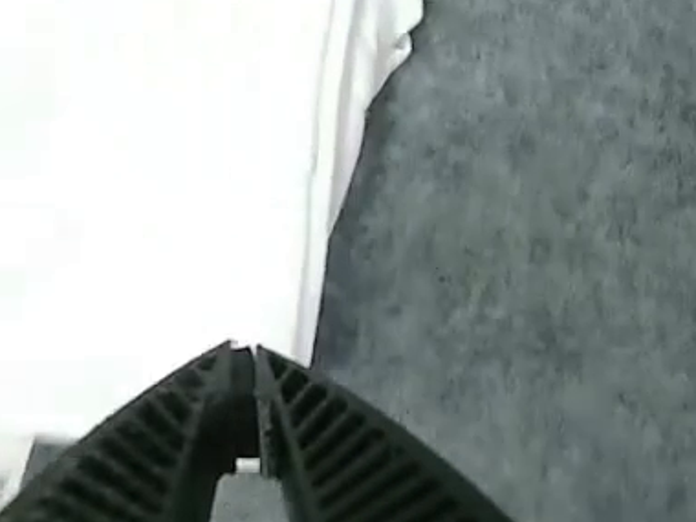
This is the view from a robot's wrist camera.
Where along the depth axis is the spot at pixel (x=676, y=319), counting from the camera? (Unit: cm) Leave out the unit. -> 20.0
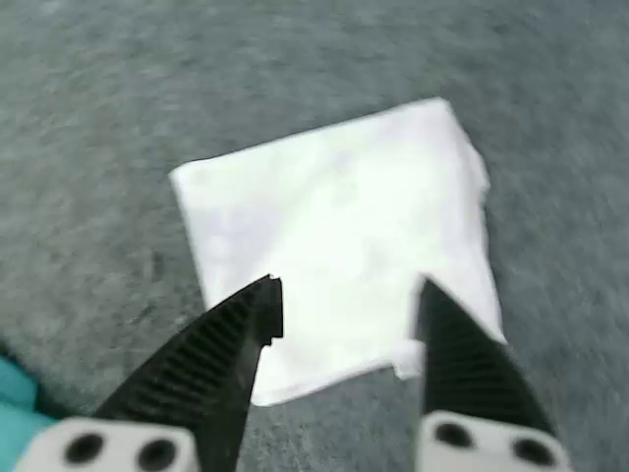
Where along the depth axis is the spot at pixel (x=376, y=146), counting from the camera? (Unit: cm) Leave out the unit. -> 25.5
